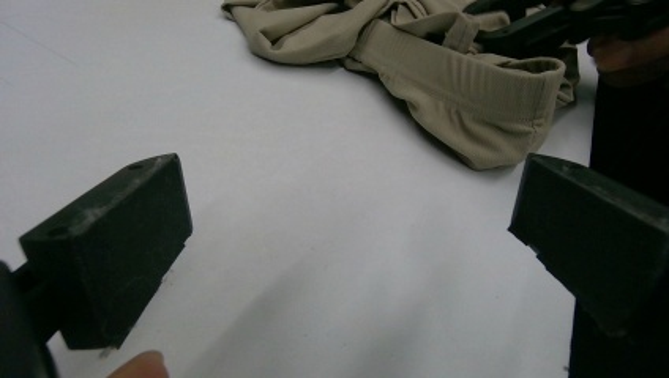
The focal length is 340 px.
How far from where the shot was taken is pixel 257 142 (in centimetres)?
17.7

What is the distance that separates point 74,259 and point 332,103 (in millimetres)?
174

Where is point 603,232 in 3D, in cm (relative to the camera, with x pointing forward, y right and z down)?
(6.3, 5.0, 0.8)

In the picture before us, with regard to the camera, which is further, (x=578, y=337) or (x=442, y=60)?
(x=442, y=60)

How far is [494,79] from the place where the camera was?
0.176 metres

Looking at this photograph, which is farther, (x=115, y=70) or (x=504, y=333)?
(x=115, y=70)

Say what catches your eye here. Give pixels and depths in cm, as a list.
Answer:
- garment (464,87): 18.6 cm

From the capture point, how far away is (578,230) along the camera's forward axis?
68mm

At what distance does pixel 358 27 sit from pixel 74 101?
6.62 inches

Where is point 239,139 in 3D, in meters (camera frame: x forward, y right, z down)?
(0.176, -0.049, -0.026)

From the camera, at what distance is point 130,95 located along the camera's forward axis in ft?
0.607

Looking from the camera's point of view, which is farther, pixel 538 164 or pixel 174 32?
pixel 174 32

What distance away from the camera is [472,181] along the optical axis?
185 millimetres

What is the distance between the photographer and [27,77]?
0.592ft

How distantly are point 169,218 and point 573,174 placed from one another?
3.57 inches

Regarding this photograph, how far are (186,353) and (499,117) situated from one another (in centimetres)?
17.7

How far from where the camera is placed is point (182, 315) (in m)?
0.114

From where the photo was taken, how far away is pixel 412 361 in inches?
4.60
